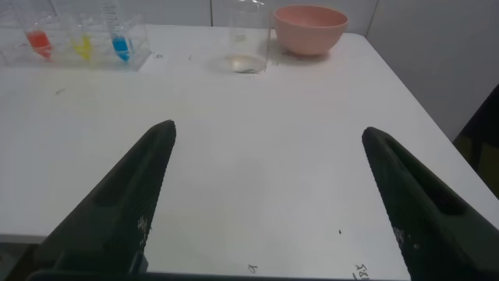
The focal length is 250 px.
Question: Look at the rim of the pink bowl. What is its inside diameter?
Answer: Approximately 14.3 cm

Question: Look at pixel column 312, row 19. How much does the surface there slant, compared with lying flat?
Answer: Approximately 67 degrees

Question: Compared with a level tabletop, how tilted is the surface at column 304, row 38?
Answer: Approximately 72 degrees

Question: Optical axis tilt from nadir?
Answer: Approximately 48 degrees

